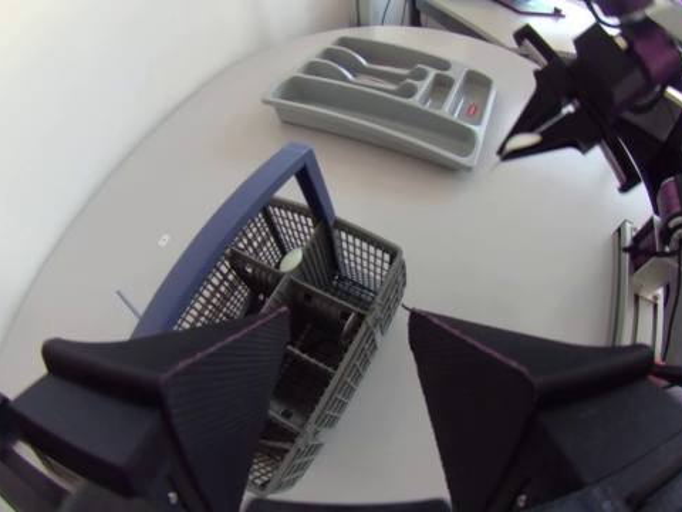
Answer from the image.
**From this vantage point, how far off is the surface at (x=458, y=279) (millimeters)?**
~362 mm.

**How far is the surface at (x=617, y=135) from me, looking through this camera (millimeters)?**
~164 mm.

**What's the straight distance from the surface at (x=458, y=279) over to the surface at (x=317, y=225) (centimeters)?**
~19.0 cm.

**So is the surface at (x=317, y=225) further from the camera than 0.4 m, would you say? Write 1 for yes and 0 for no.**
0

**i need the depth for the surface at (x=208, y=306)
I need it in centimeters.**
~28.8 cm.

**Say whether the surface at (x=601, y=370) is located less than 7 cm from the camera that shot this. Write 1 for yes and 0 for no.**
1

